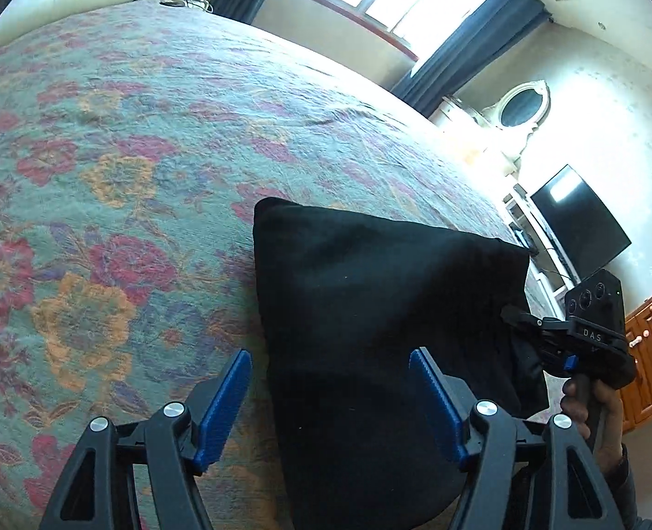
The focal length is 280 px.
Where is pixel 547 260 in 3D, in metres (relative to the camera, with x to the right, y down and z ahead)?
(1.625, -0.057, 1.611)

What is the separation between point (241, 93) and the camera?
41.9 centimetres

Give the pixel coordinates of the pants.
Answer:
(387,340)

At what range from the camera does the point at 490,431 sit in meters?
0.06

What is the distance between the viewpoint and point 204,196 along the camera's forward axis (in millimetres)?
241

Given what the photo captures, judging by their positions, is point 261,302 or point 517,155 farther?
point 517,155

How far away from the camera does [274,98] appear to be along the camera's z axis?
47.4 cm

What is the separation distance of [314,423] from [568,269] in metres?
2.08

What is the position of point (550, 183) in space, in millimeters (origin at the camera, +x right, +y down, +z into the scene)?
(1791, -682, 1678)

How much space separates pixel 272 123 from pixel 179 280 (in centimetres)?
31.9

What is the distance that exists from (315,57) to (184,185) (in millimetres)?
1179

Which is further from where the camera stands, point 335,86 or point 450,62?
point 450,62

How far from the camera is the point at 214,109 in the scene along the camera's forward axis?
0.34 m

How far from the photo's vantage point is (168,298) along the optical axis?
6.64 inches

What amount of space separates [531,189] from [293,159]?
2547mm

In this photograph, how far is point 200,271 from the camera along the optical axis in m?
0.20

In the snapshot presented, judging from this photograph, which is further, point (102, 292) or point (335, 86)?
point (335, 86)

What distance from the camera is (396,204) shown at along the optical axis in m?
0.45
